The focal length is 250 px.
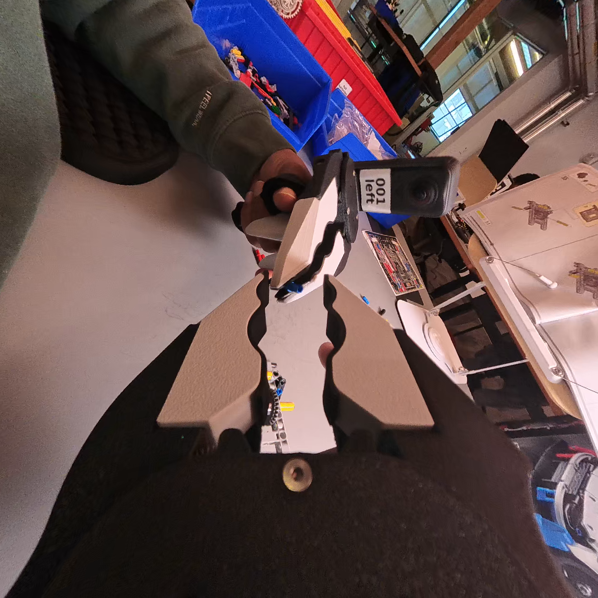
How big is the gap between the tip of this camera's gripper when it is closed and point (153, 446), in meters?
0.112

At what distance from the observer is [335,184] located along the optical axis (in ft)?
0.614

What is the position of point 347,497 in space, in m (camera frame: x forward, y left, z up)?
(0.046, -0.009, -0.037)

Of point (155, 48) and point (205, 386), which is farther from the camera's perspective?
point (155, 48)

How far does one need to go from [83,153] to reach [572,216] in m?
0.656

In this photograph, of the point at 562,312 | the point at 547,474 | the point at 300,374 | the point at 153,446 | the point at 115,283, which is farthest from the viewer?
the point at 547,474

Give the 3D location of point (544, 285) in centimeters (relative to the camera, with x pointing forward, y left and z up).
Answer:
(39.6, -38.8, 2.2)

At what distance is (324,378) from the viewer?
28.6 centimetres

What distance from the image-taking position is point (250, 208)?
0.224 m

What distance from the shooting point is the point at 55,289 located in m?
0.165

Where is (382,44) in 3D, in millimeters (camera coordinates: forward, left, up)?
(2774, -928, 2815)

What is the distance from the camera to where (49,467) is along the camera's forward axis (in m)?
0.130

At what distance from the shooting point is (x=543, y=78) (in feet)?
11.976

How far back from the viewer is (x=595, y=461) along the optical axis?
391 mm

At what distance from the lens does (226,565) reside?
0.039 metres

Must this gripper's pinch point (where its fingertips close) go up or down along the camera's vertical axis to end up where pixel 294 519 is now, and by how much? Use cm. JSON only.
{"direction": "down", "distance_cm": 5.3}

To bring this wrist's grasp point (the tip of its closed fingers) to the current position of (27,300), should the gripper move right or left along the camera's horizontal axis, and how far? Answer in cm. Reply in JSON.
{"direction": "left", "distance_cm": 16.6}

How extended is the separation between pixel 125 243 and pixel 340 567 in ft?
0.796

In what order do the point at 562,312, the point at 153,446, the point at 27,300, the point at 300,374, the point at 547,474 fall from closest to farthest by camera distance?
the point at 153,446 → the point at 27,300 → the point at 300,374 → the point at 562,312 → the point at 547,474

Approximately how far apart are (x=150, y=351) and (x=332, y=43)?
79.4 cm

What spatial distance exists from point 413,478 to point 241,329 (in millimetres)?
66

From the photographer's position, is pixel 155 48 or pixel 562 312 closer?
pixel 155 48

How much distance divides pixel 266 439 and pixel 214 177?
30.0 centimetres

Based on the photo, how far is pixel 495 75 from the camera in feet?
14.920

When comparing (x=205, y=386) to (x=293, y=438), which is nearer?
(x=205, y=386)

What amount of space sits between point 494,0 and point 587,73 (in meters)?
1.529

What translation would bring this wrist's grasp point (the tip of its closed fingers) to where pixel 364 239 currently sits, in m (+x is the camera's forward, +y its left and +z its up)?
(0.397, -0.143, 0.116)
